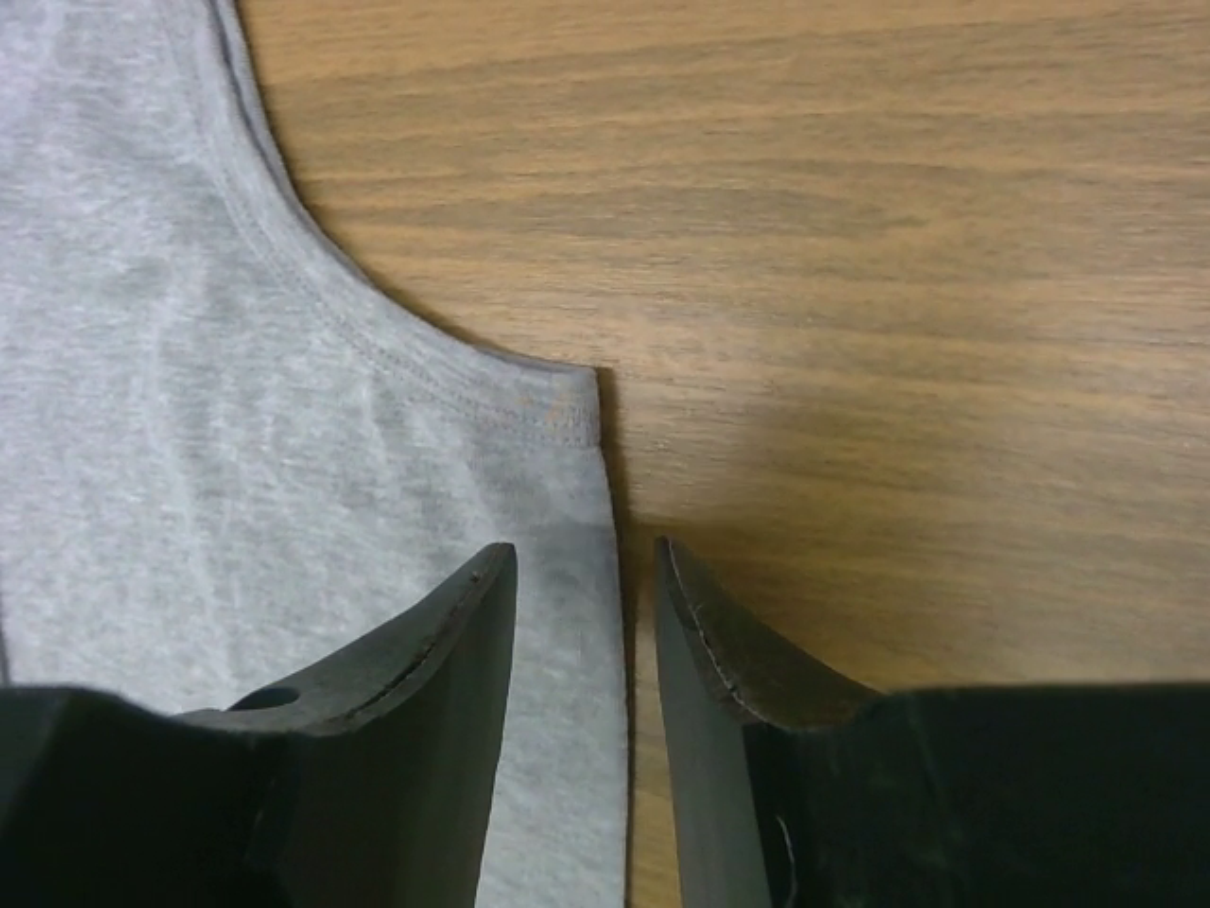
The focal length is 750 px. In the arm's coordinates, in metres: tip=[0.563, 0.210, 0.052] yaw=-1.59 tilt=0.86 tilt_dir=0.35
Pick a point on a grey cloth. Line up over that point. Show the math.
Grey cloth: pixel (250, 454)
Spot straight below the gripper: (601, 547)
Offset right in the picture ~ -0.099 m
Offset up in the picture ~ 0.017 m
Picture right, in the arm's axes = (cos(yaw), sin(yaw)) = (cos(-1.59), sin(-1.59)) = (-0.019, -1.000)
Picture up, in the arm's axes = (-sin(yaw), cos(yaw)) = (1.000, -0.019)
Move = offset right * picture right + offset up * picture up = -0.099 * (-0.019, -1.000) + 0.017 * (1.000, -0.019) = (0.019, 0.099) m
New position = tip + move = (0.563, 0.210) + (0.019, 0.099) = (0.582, 0.309) m
Length of the move = sqrt(0.019**2 + 0.099**2) = 0.101 m
Already lined up (within 0.02 m)? 0.101 >= 0.02, so no
